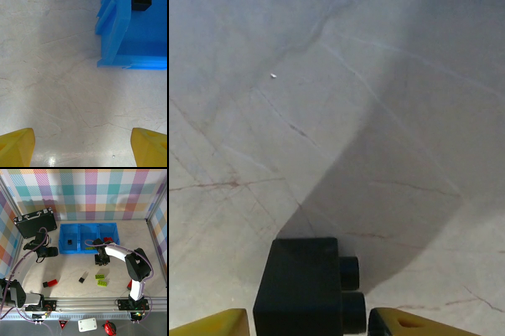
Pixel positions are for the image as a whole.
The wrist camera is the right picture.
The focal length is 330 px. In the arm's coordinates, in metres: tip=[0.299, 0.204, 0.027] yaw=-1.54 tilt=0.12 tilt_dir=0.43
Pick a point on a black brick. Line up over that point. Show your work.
Black brick: at (295, 309)
Going straight down, the gripper lands at: (309, 326)
Offset right in the picture ≈ -0.002 m
Offset up in the picture ≈ 0.020 m
Picture right, in the arm's axes = (cos(yaw), sin(yaw)) = (cos(-1.54), sin(-1.54)) = (0.031, -1.000)
Picture up, in the arm's axes = (-sin(yaw), cos(yaw)) = (1.000, 0.031)
Move = offset right × picture right + offset up × picture up = -0.002 × (0.031, -1.000) + 0.020 × (1.000, 0.031) = (0.020, 0.003) m
Target = tip + move = (0.299, 0.204) + (0.020, 0.003) = (0.319, 0.207) m
Length of the move = √(0.020² + 0.003²) = 0.02022 m
Lined up already (within 0.02 m)? 0.02022 ≥ 0.02, so no
